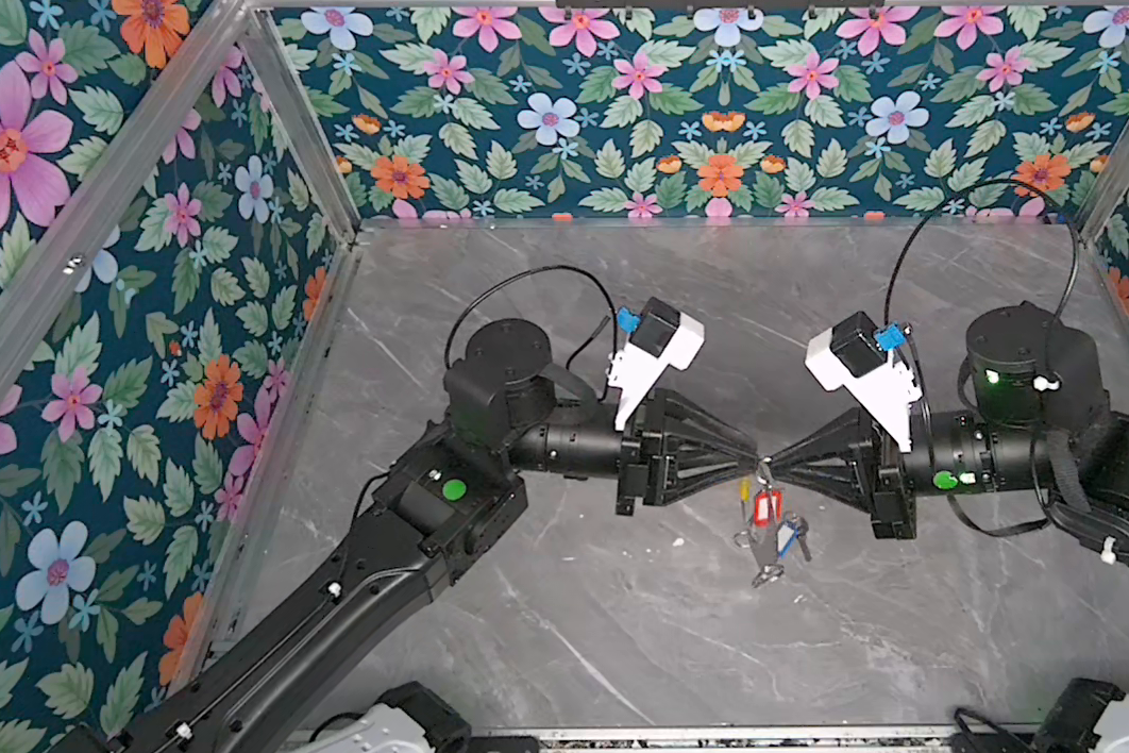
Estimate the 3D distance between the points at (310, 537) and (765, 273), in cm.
70.2
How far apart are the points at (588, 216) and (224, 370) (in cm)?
55.4
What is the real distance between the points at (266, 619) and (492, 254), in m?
0.790
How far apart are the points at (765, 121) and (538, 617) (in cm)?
72.0
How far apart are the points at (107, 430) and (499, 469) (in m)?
0.503
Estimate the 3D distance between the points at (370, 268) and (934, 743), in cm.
96.2
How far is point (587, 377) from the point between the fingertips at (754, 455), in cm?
14.0
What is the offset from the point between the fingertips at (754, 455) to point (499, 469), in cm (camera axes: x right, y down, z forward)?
-18.3, 0.0, -4.5
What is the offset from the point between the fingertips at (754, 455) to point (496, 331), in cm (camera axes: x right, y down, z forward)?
-18.2, -9.7, -5.3
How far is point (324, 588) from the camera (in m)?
0.471
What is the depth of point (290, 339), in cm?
112.6
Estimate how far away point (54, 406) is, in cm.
70.9
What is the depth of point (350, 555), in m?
0.487
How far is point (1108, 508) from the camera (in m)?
0.450
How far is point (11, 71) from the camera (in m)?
0.661
